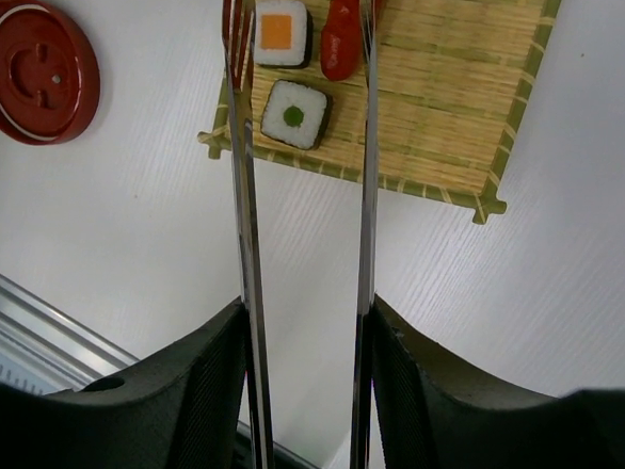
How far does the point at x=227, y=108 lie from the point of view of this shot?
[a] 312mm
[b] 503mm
[a]
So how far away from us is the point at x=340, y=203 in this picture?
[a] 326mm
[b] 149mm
[a]
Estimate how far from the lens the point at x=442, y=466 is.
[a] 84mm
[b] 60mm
[b]
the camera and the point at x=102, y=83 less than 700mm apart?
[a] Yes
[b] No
[a]
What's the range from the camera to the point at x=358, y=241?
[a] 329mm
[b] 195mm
[a]
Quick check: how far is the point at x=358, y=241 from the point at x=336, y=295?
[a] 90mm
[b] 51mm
[b]
